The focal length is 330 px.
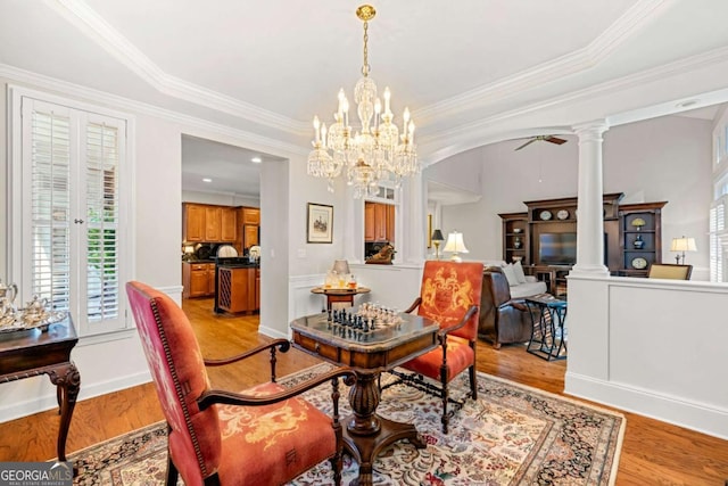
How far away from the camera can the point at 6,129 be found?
234 centimetres

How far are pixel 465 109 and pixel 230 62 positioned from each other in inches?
84.3

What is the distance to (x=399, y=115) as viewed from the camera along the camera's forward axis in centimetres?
367

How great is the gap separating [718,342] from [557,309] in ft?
5.36

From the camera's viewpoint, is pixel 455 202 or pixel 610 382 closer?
pixel 610 382

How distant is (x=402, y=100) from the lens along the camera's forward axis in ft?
10.7

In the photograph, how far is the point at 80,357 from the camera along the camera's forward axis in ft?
8.83

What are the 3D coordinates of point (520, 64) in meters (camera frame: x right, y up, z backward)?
(1.24, 1.42, -2.63)

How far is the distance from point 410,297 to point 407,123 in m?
2.16

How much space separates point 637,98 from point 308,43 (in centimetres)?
251

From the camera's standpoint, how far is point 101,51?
227 cm

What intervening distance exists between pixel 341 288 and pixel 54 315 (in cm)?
264

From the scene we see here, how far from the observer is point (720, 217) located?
5211mm

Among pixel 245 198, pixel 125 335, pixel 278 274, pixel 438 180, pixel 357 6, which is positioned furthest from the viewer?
pixel 245 198

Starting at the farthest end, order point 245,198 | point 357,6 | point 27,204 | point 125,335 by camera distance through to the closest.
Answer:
point 245,198
point 125,335
point 27,204
point 357,6

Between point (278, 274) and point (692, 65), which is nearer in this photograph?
point (692, 65)

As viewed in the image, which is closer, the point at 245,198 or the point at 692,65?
the point at 692,65

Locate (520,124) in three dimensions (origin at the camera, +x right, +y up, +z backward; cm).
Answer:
(149, 113, -316)

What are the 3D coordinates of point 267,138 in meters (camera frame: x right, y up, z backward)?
(-1.13, 1.23, -3.90)

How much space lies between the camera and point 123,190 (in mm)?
2865

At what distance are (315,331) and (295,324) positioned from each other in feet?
0.72

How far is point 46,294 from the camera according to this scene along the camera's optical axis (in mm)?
2512

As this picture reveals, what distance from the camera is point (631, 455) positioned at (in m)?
1.97
